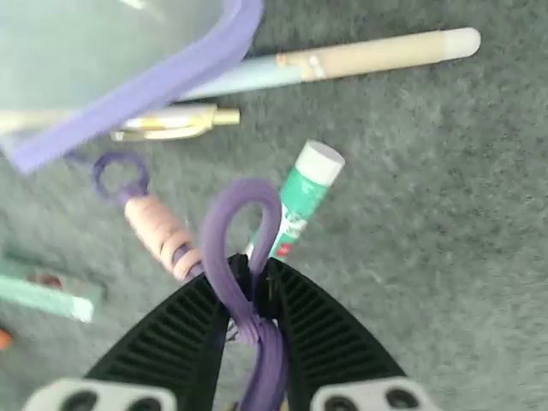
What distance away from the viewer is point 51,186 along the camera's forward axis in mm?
198

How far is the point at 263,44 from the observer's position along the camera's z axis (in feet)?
0.551

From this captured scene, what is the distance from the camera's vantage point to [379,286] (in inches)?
8.86

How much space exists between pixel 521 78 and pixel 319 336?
0.154 metres

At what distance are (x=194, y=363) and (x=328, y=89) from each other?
0.435 ft

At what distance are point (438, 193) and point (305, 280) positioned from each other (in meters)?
0.113

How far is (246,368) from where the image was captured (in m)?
0.257

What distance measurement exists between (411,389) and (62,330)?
0.237m

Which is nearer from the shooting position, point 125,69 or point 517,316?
point 125,69

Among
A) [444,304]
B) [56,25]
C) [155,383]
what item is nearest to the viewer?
[155,383]

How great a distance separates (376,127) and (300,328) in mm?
117

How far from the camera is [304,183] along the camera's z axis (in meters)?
0.179

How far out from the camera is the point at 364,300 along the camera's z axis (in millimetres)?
230

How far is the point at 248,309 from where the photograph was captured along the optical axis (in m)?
0.114

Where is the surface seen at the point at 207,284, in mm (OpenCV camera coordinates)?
(-22, 23, 114)

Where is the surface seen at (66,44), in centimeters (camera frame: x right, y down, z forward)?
(-9.4, -7.0, 16.9)

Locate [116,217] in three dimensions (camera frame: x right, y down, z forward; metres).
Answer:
(-0.088, 0.006, 0.206)

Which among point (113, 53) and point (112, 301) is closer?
point (113, 53)

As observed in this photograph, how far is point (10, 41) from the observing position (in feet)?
0.550

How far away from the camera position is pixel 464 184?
196mm

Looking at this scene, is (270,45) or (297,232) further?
(297,232)

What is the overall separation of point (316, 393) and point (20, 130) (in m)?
0.184

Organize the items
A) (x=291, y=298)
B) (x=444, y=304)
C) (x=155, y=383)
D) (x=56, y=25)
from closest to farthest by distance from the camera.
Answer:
(x=155, y=383) < (x=291, y=298) < (x=56, y=25) < (x=444, y=304)
